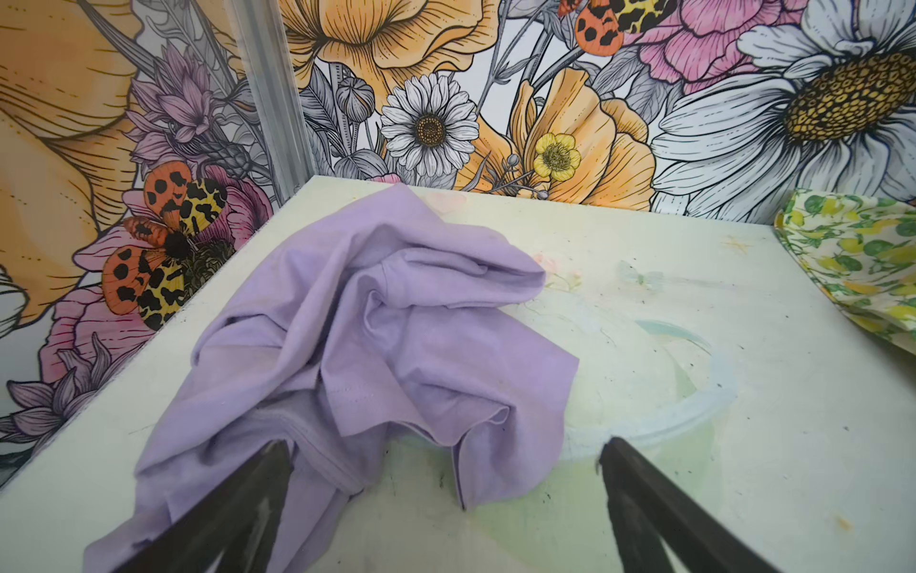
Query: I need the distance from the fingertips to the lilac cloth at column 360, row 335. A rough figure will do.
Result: Around 112 millimeters, I'd say.
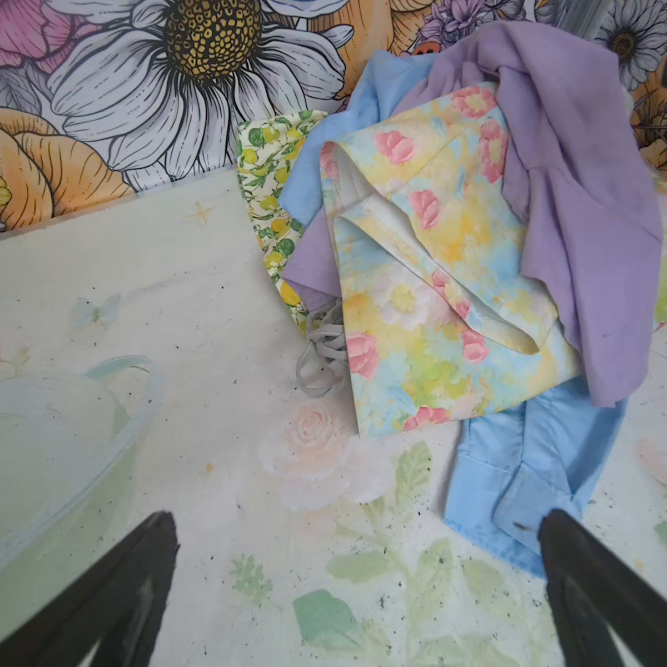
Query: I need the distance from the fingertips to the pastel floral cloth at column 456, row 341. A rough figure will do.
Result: Around 231 millimeters, I'd say.
